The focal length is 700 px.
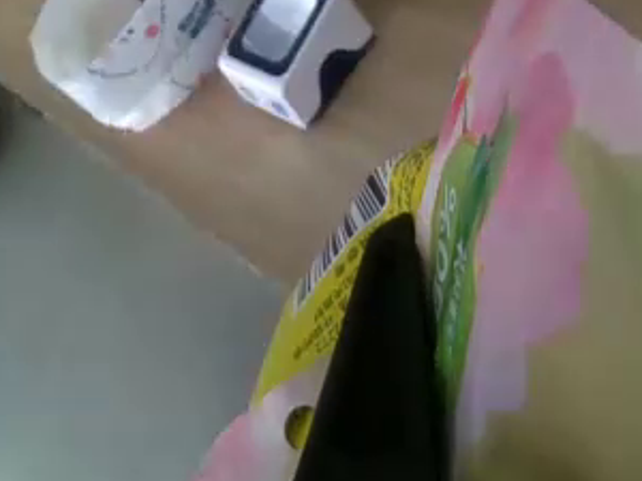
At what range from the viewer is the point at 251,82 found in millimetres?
607

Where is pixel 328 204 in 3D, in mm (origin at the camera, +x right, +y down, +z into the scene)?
(7, -29, 570)

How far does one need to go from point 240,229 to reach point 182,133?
0.485 feet

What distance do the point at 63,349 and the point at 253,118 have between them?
1282 millimetres

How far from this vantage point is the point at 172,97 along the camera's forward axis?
69.4cm

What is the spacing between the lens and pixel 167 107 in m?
0.697

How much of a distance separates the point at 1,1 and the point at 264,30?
0.589 m

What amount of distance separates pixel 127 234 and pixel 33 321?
0.333m

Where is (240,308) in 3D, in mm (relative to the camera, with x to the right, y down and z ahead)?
(-168, 148, 1520)

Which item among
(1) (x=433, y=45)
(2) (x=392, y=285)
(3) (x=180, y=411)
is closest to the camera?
(2) (x=392, y=285)

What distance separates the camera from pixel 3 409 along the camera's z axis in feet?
5.759

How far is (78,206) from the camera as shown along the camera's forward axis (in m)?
1.963

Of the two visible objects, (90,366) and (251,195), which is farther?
(90,366)

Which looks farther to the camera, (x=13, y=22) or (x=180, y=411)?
(x=180, y=411)

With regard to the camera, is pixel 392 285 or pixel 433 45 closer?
pixel 392 285

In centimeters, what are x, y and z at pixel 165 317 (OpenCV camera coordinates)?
(-34.9, 17.7, 162.7)

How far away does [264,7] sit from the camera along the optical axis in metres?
0.622

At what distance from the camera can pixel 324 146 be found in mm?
601

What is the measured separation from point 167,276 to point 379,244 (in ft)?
5.295

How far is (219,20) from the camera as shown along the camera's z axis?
0.696 m

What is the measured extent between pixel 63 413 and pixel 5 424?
18.1 centimetres

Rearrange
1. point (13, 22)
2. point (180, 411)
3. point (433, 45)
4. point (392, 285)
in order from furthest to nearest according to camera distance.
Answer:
point (180, 411), point (13, 22), point (433, 45), point (392, 285)

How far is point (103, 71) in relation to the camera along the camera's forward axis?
2.166ft
